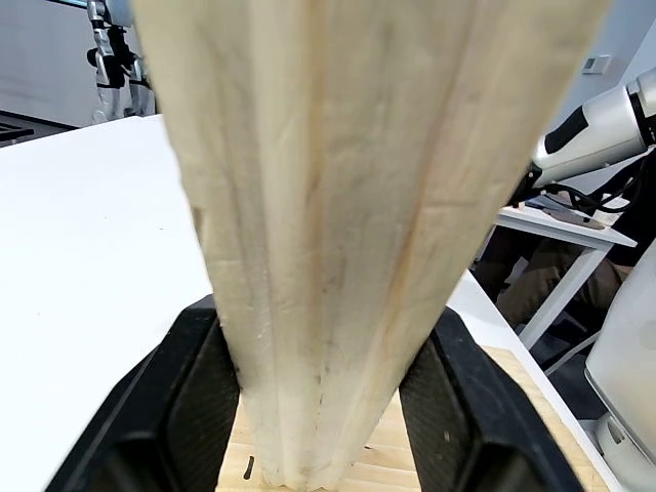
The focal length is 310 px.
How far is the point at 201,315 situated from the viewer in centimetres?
6.8

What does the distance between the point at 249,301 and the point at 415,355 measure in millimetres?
38

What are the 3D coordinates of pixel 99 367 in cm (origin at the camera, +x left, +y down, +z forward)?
(14.0, 6.1, 19.2)

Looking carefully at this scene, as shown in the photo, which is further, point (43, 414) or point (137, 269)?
point (137, 269)

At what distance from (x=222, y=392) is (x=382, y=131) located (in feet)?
0.203

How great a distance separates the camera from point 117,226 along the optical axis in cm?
31.7

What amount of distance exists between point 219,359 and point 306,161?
4.7 cm

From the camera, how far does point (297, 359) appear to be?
0.066 meters

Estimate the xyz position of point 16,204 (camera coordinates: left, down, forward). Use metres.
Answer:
(0.301, -0.062, 0.298)

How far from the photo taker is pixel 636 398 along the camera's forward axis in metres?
0.225

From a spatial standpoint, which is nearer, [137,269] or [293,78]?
[293,78]

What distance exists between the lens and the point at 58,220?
0.973ft

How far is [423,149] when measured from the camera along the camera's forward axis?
0.132 ft

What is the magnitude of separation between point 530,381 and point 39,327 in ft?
1.284

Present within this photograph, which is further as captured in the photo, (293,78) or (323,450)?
(323,450)

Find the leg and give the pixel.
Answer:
(329, 226)

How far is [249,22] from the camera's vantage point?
3.2 cm

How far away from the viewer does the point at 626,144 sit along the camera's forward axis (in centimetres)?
29.8
